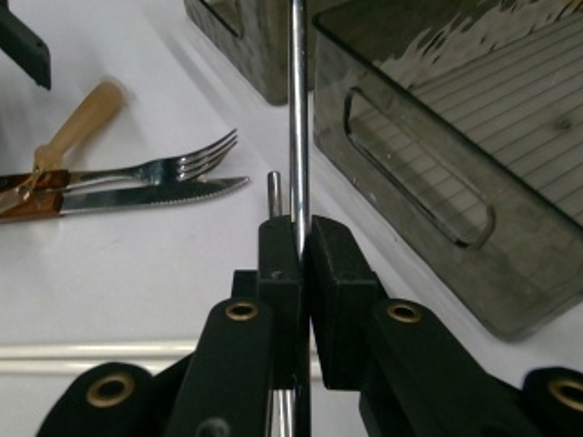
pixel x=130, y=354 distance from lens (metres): 0.17
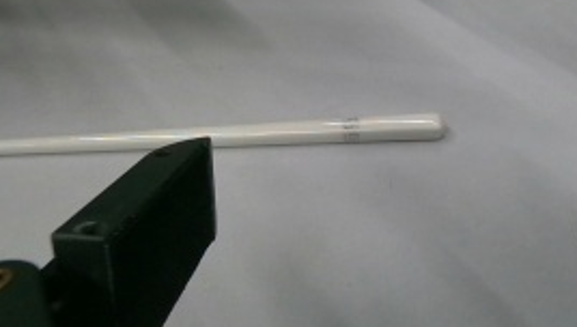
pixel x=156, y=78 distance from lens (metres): 0.20
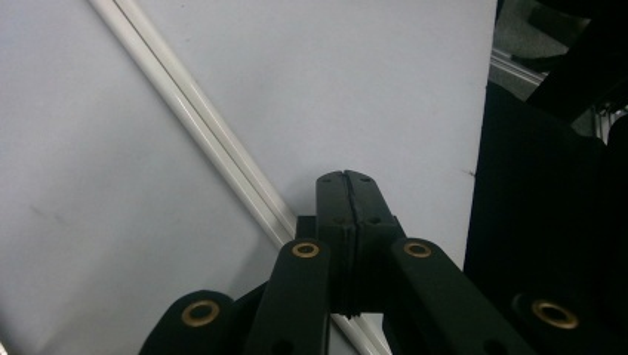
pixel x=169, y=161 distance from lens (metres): 0.11
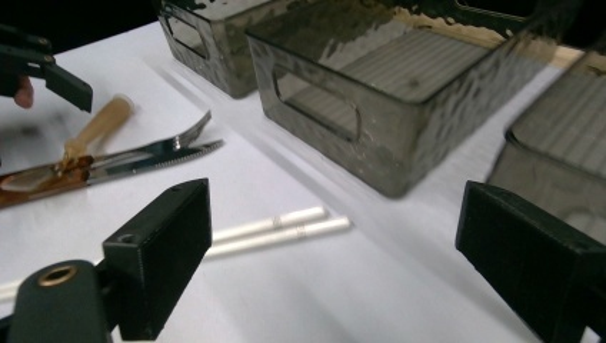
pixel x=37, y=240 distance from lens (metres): 0.21
